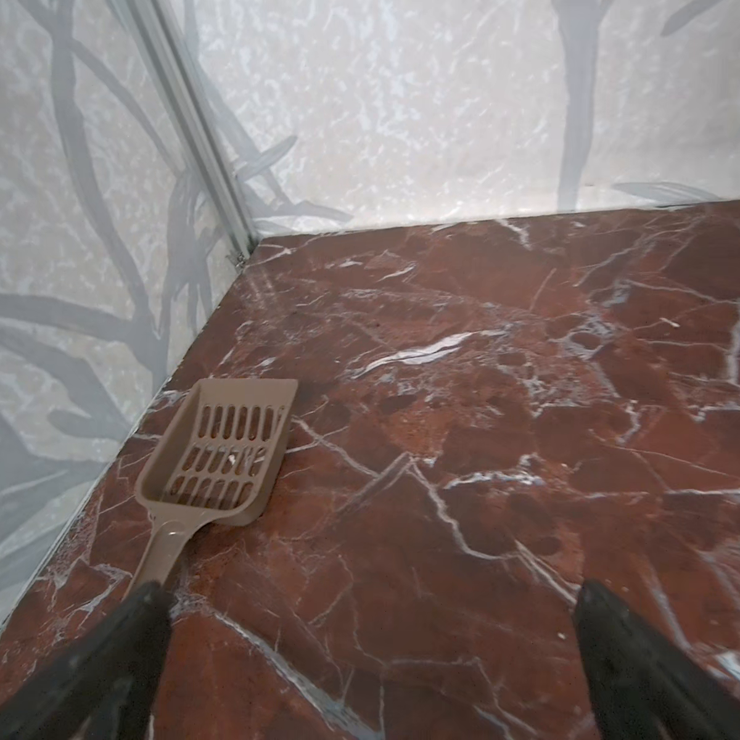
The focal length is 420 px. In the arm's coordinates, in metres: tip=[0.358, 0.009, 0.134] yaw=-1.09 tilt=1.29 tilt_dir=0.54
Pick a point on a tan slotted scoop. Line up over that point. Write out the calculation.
Tan slotted scoop: at (223, 454)
Spot straight below the gripper: (422, 720)
Gap right in the picture ≈ -0.124 m
Gap up in the picture ≈ 0.140 m
Picture right, in the arm's axes = (cos(yaw), sin(yaw)) = (cos(-1.09), sin(-1.09)) = (0.462, -0.887)
Picture up, in the arm's axes = (-sin(yaw), cos(yaw)) = (0.887, 0.462)
Move = gap right × picture right + gap up × picture up = -0.124 × (0.462, -0.887) + 0.140 × (0.887, 0.462) = (0.067, 0.175) m
New position = tip + move = (0.358, 0.009) + (0.067, 0.175) = (0.425, 0.184) m
Length of the move = √(0.067² + 0.175²) = 0.187 m
Lined up before the move (within 0.02 m)? 0.187 ≥ 0.02, so no
